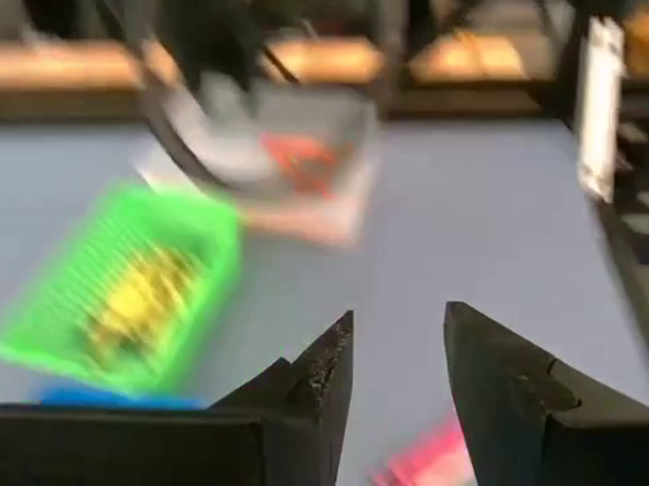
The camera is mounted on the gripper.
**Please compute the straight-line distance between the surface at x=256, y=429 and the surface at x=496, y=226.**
0.383 metres

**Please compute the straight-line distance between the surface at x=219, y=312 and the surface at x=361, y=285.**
0.115 metres

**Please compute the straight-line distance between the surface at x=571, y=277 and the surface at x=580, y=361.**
0.073 metres

